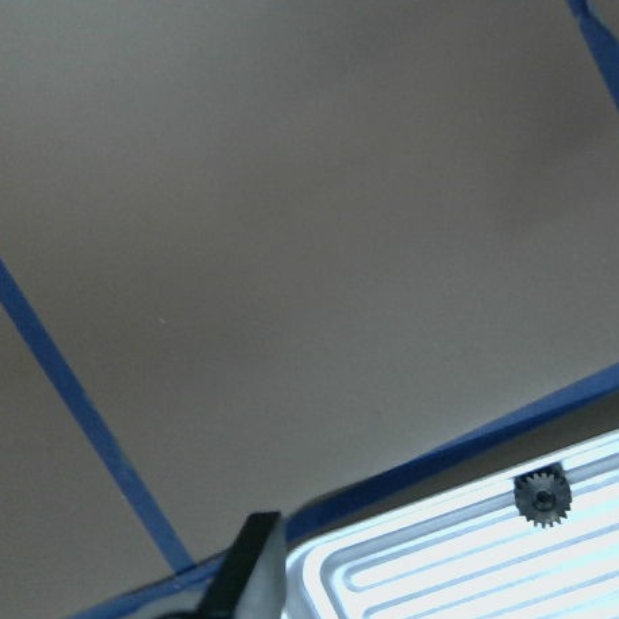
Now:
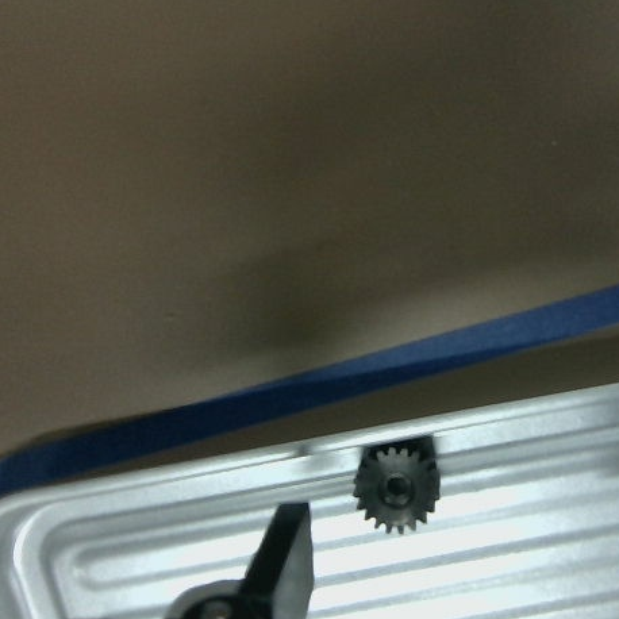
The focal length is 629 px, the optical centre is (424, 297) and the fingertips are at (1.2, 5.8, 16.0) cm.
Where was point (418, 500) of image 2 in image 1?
[558, 503]
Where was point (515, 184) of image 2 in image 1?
[582, 290]
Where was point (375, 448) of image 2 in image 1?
[523, 475]
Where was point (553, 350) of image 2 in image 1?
out of view
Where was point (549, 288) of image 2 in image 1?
[618, 350]
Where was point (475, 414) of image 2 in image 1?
[585, 444]
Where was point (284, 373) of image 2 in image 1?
[454, 435]
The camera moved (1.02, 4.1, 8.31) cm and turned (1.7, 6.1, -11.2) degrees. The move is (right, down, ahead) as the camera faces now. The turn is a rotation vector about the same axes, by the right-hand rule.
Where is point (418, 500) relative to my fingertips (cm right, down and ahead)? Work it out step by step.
Match in image 1: (558, 503)
Lens distortion: small
With the camera's turn undone = (558, 503) rotated by (-1.7, -6.1, 11.2) degrees = (447, 537)
Disparity in y = 537 - 500 = 37 px
Pixels from centre = 537 - 297 = 240 px
Depth = (focal length * move down - pixels from centre * move ahead) / disparity = (629 * 4.1 - 240 * 8.31) / 37 = (2578.9 - 1994.4) / 37 = 584.5 / 37 = 15.8 cm
Right of the camera = (x - centre x) * depth / focal length = (418 - 424) * 15.8 / 629 = -0.2 cm
Down from the camera = (y - centre y) * depth / focal length = (500 - 297) * 15.8 / 629 = 5.1 cm
Offset = (right, down, depth) - fingertips = (-0.2, 5.1, 15.8) - (1.2, 5.8, 16.0) = (-1.4, -0.7, -0.2) cm
Between the fingers? yes
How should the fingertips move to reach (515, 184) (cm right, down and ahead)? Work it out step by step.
Match in image 1: (582, 290)
Lens distortion: small
With the camera's turn undone = (582, 290) rotated by (-1.7, -6.1, 11.2) degrees = (510, 332)
Disparity in y = 332 - 184 = 148 px
Pixels from centre = 332 - 297 = 35 px
Depth = (focal length * move down - pixels from centre * move ahead) / disparity = (629 * 4.1 - 35 * 8.31) / 148 = (2578.9 - 290.85) / 148 = 2288.05 / 148 = 15.5 cm
Right of the camera = (x - centre x) * depth / focal length = (515 - 424) * 15.5 / 629 = 2.2 cm
Down from the camera = (y - centre y) * depth / focal length = (184 - 297) * 15.5 / 629 = -2.8 cm
Offset = (right, down, depth) - fingertips = (2.2, -2.8, 15.5) - (1.2, 5.8, 16.0) = (1.0, -8.6, -0.5) cm
Between the fingers? no
